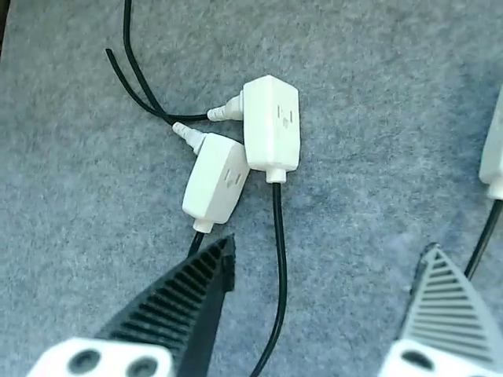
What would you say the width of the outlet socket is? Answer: ~3.1 centimetres
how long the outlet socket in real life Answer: ~5.4 centimetres
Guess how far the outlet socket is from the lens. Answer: ~18.6 centimetres
